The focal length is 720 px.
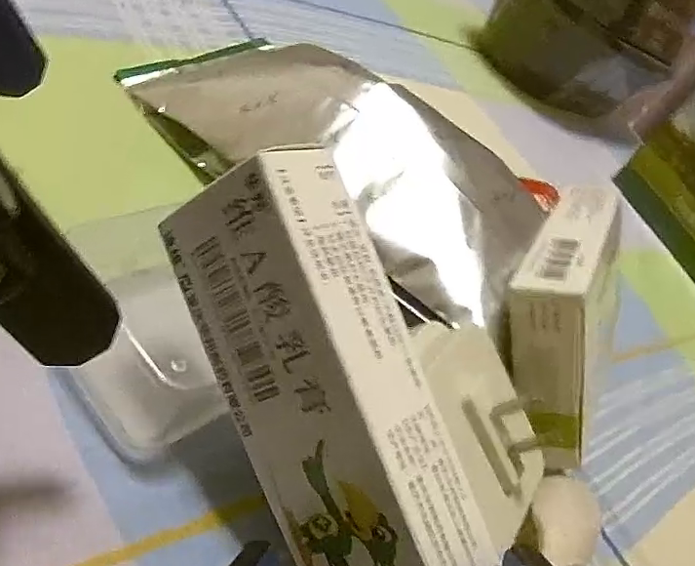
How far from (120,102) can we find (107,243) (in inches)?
2.81

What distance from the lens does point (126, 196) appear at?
0.21 meters

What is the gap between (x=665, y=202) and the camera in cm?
48.0

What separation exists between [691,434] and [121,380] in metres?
0.25

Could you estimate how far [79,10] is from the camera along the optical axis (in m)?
0.27

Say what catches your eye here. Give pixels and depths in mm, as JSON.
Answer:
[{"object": "white medicine box", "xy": [334, 393], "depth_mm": 122}]

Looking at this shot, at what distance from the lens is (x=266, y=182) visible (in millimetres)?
122

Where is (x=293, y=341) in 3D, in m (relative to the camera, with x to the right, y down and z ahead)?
(-0.009, 0.010, 0.124)

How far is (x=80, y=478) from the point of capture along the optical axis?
14.8 centimetres

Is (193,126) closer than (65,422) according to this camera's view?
No

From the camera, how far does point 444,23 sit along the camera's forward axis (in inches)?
19.88

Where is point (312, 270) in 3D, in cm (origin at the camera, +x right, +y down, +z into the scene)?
(-0.6, -0.2, 12.2)

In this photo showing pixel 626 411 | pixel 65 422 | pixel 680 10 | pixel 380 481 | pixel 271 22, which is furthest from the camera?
pixel 680 10

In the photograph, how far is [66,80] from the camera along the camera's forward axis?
237 millimetres

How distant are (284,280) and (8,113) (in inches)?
5.61

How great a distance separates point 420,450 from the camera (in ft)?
0.42

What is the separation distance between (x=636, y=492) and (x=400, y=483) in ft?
0.54

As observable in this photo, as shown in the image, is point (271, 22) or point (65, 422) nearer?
point (65, 422)
